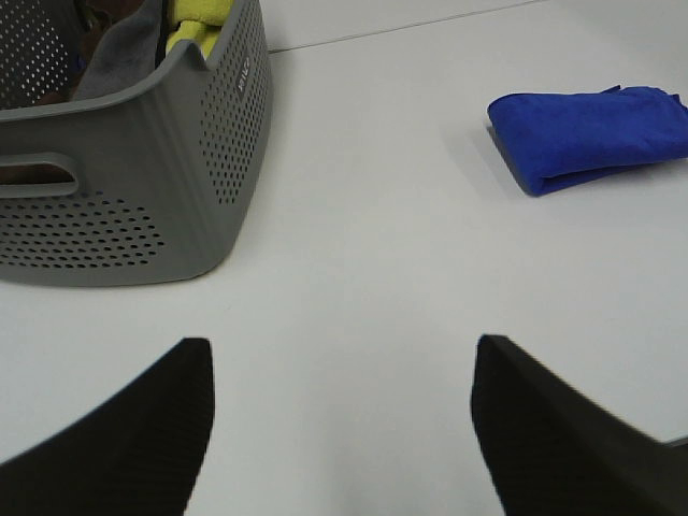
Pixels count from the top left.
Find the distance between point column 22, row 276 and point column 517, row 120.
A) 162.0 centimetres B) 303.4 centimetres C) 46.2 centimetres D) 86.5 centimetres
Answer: C) 46.2 centimetres
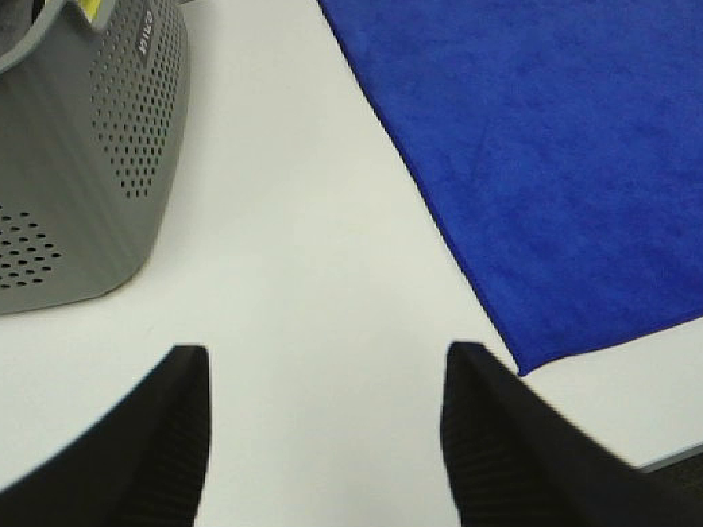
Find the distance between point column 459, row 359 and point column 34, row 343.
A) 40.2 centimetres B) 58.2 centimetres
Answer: A) 40.2 centimetres
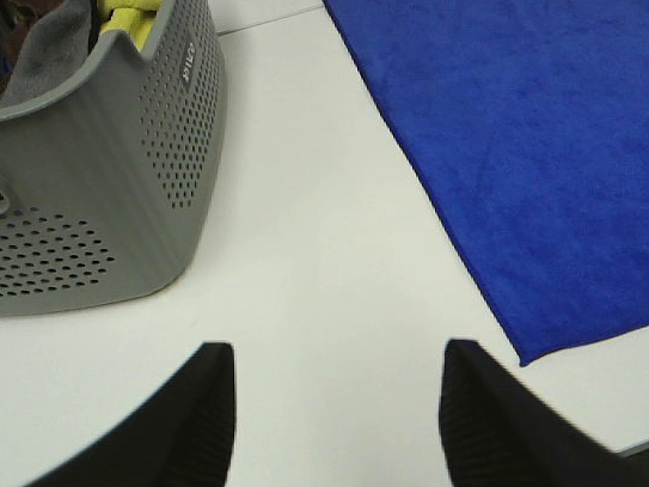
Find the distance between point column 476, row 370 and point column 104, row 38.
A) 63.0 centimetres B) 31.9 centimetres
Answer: B) 31.9 centimetres
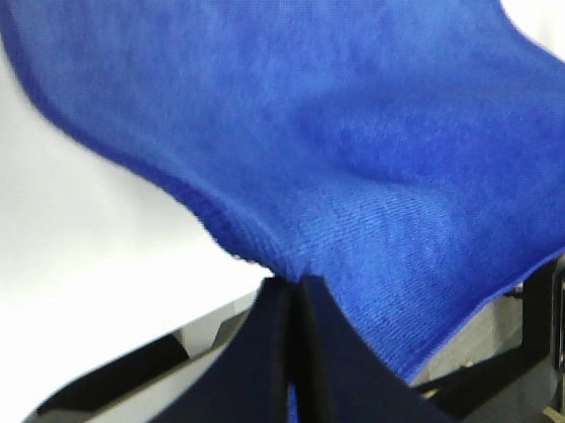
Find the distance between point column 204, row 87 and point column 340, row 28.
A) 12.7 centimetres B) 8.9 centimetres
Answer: B) 8.9 centimetres
